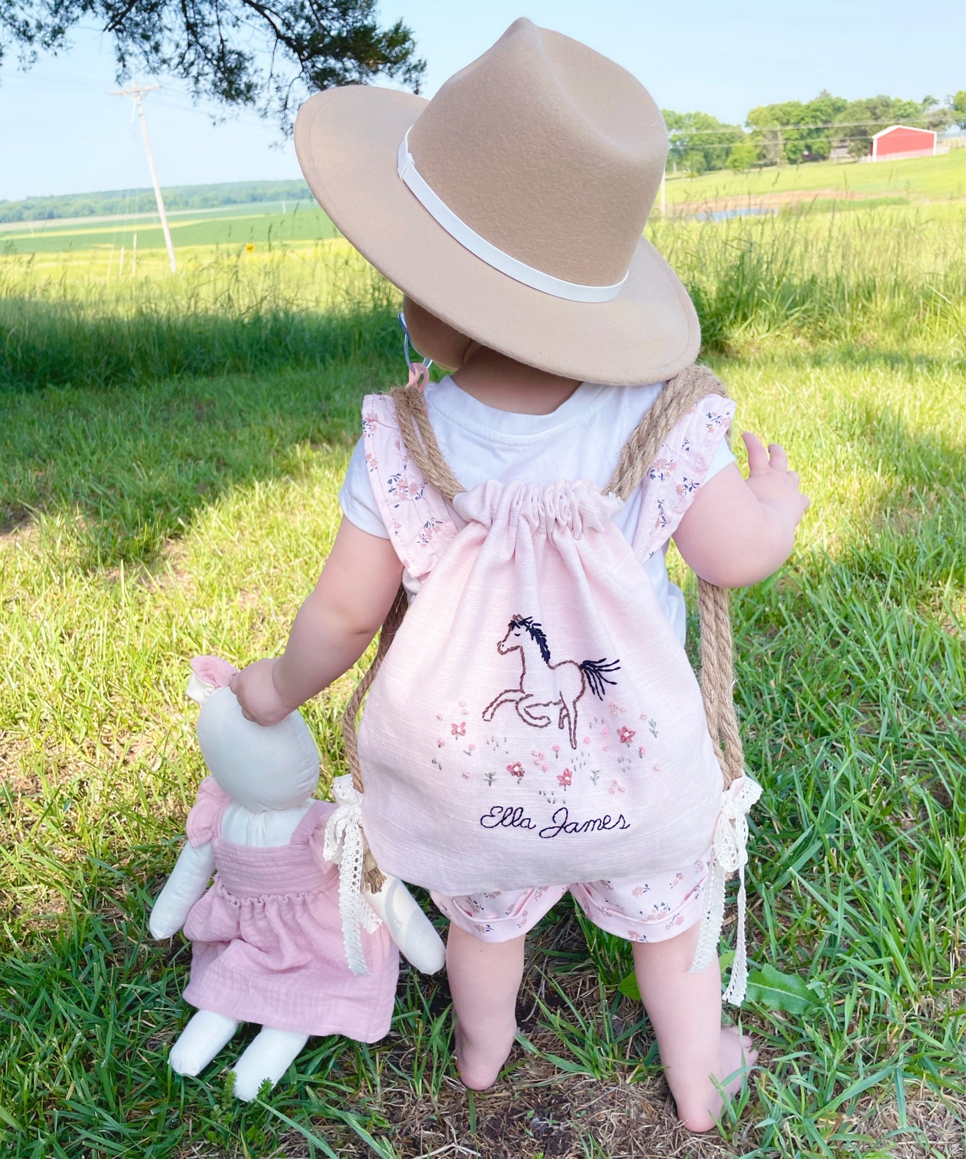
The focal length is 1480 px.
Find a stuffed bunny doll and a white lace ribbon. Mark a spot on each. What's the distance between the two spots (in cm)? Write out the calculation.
Stuffed bunny doll: pixel (279, 899), depth: about 126.5 cm
White lace ribbon: pixel (716, 877), depth: about 113.9 cm
Offset across the image: about 35.7 cm
Depth offset = 126.5 - 113.9 = 12.6 cm
Total distance = sqrt(offset across the image^2 + depth offset^2) = sqrt(35.7^2 + 12.6^2) = 37.9 cm
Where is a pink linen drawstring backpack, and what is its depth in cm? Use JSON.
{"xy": [549, 672], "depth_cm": 101.7}
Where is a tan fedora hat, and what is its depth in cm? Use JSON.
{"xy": [514, 204], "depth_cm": 100.0}
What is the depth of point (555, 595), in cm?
102.3
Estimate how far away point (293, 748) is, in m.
1.232
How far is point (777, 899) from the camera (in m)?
1.374
